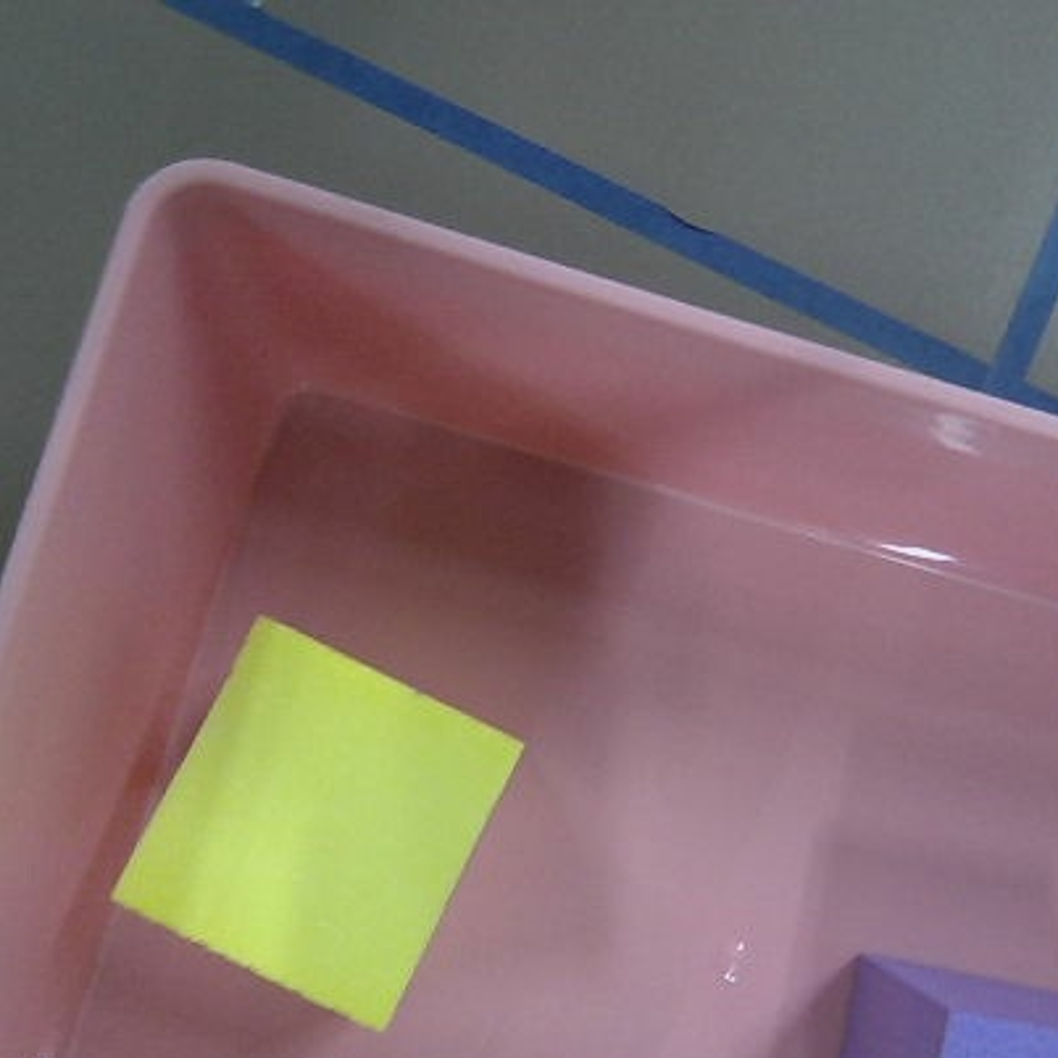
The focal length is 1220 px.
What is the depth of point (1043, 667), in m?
0.32
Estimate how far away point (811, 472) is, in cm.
28.2
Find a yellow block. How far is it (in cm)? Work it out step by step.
Pixel: (309, 840)
Opposite edges: (246, 967), (389, 680)
Size in the image = √((389 − 246)² + (967 − 680)²) = 321 px
True size ≈ 6.5 cm
Depth = focal length × true size / size in the image = 1220 × 6.5 / 321 = 24.7 cm
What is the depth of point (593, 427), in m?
0.29
